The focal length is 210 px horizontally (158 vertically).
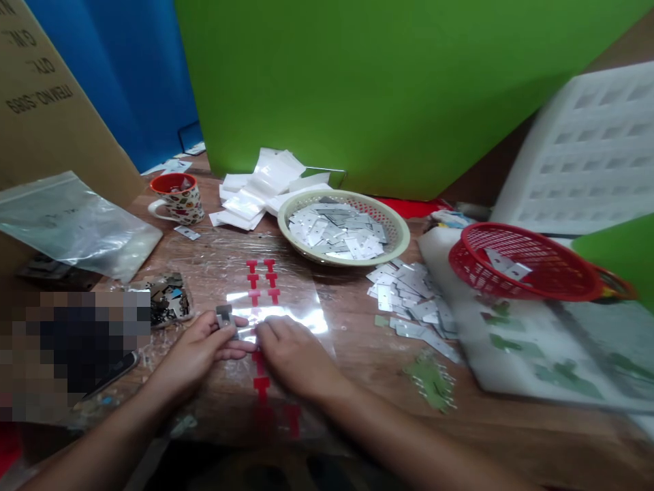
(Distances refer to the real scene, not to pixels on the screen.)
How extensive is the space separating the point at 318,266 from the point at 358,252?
82 mm

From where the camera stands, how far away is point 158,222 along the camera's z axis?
389mm

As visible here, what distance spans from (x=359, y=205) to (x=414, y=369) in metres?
0.378

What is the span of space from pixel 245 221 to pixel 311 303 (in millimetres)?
254

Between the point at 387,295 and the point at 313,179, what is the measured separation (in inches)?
14.57

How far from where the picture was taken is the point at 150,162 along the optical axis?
1.611 ft

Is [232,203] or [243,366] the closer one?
[243,366]

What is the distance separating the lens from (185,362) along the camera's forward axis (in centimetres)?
20.0

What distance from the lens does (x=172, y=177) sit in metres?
0.340

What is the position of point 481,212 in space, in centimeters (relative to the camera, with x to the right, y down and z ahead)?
(36.5, -10.9, 65.1)

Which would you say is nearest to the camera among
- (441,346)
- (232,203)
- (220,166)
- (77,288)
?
(77,288)

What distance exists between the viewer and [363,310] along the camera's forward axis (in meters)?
0.389

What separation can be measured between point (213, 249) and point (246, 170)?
1.016 ft

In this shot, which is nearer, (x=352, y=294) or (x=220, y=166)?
(x=352, y=294)

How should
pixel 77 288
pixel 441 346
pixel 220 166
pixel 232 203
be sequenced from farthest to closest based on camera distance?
pixel 220 166
pixel 232 203
pixel 441 346
pixel 77 288

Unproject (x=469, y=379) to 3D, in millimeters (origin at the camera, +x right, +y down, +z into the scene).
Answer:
(191, 250, 368)

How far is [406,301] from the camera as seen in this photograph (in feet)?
1.375

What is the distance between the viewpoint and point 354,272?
439 mm

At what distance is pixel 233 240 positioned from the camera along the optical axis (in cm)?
41.3

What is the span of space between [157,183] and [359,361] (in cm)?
51.1

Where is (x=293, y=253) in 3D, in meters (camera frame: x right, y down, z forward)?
(-0.068, 0.021, 0.434)

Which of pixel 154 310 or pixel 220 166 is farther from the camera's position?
pixel 220 166

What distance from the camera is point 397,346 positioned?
364 millimetres
